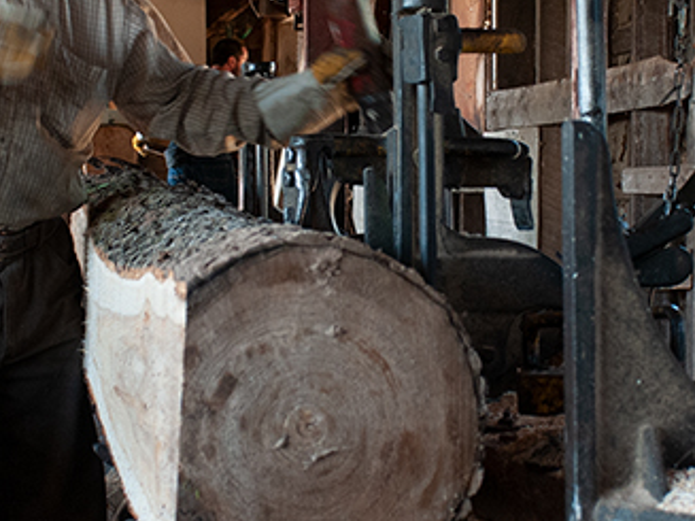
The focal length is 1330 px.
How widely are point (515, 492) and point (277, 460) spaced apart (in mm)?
483

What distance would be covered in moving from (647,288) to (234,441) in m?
0.85

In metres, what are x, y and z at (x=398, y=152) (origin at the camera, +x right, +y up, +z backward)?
(0.07, 0.15, -1.87)

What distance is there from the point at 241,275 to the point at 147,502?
1.34ft

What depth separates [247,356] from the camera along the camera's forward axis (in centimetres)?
157

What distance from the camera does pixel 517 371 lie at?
213 centimetres

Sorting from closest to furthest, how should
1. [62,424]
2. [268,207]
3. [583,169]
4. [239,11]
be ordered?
[583,169] → [62,424] → [268,207] → [239,11]

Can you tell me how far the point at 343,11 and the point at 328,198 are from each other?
12.7 inches

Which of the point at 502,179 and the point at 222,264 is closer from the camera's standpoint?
the point at 222,264

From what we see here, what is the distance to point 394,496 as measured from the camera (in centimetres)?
163

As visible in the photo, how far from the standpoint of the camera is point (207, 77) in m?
2.89

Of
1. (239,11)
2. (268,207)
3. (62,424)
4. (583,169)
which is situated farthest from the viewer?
(239,11)

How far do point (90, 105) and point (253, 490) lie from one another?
4.91 ft

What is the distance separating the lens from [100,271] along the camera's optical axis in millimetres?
2354

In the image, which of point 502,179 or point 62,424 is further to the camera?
point 62,424

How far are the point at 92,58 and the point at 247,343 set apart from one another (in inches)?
60.3

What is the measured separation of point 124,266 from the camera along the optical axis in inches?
80.3

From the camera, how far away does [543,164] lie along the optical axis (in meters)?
6.52

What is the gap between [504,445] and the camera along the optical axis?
204cm

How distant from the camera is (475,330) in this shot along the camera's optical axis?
6.68 ft

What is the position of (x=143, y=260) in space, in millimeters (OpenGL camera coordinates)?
(-296, 1, -1930)

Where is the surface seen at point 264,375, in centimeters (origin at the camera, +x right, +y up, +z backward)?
(-10, -13, -157)

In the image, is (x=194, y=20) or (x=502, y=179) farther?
(x=194, y=20)
